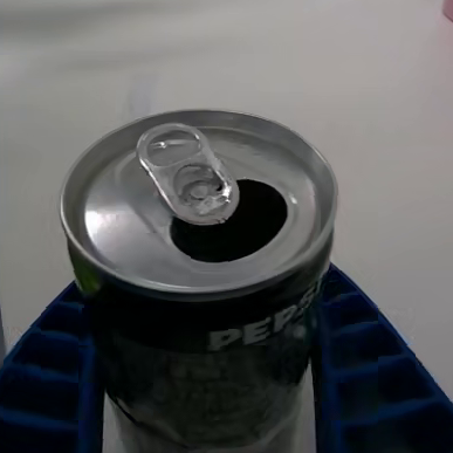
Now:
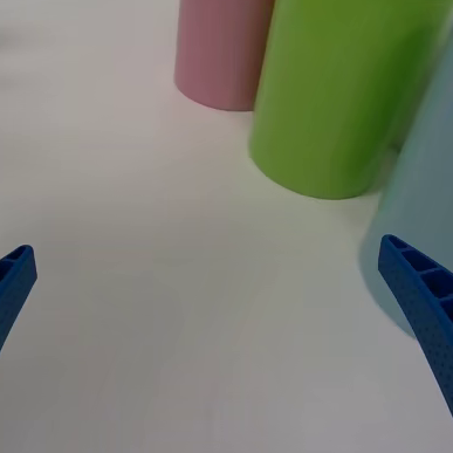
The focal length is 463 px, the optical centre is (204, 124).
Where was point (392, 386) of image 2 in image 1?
out of view
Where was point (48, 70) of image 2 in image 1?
[272, 26]
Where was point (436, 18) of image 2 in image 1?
out of view
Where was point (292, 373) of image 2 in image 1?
out of view
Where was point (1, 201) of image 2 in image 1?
[349, 212]
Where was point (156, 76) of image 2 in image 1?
[421, 19]
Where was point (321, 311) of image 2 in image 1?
out of view
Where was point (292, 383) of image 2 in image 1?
out of view
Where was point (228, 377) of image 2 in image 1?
out of view
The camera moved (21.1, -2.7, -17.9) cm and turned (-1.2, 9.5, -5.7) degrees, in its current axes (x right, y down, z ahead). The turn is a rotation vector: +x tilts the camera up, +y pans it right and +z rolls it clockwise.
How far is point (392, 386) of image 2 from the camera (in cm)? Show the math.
In image 1: out of view, so can't triangulate
Depth ≈ 31.8 cm
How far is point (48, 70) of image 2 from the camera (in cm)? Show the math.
In image 1: (272, 26)
Lens distortion: small
With the camera's turn undone = (272, 26) rotated by (1.2, -9.5, 5.7) degrees = (205, 20)
Disparity in x = 205 − 48 = 157 px
Pixels from centre = 205 − 204 = 1 px
Depth = (focal length × move right − pixels from centre × move ahead) / disparity = (463 × 21.1 − 1 × (-17.9)) / 157 = (9769.3 − (-17.9)) / 157 = 9787.2 / 157 = 62.3 cm
